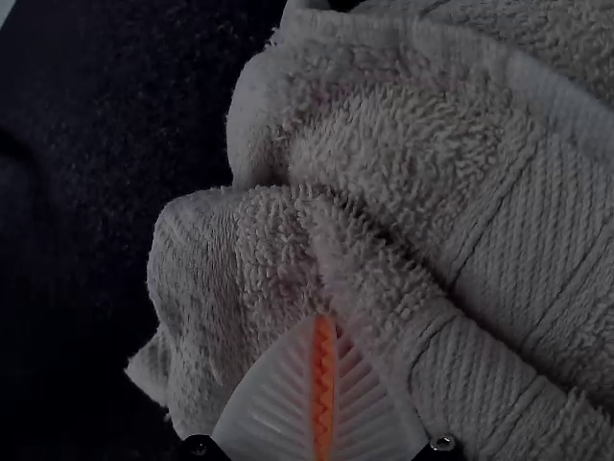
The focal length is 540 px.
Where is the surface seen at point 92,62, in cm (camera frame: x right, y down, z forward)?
(-11.2, -8.9, 23.2)

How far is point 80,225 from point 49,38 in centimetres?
15.4

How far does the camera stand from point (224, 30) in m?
0.178

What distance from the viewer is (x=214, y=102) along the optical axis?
0.566ft

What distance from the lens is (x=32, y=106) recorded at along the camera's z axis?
27.0 cm

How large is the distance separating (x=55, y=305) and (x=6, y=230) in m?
0.088

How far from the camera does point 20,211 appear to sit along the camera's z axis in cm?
25.8

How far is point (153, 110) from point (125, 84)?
0.031 meters

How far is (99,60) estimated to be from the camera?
0.228m

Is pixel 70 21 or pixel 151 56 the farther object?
pixel 70 21

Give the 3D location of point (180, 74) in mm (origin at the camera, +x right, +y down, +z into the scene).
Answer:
(-50, -63, 187)

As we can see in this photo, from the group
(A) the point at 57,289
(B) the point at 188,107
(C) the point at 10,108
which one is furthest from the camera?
(C) the point at 10,108

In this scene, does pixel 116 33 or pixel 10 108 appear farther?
pixel 10 108

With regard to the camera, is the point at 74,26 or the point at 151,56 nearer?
the point at 151,56

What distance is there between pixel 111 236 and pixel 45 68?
0.151 metres

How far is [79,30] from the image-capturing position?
0.252 meters

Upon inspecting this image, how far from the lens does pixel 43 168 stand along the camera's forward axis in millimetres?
244

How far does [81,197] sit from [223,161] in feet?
0.297

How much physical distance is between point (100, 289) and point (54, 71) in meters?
0.148

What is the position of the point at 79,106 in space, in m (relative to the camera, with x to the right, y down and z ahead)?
(-0.116, -0.066, 0.231)

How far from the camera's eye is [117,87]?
211 mm

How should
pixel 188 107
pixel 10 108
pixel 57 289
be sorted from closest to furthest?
pixel 188 107 < pixel 57 289 < pixel 10 108

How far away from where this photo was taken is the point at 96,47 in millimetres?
233
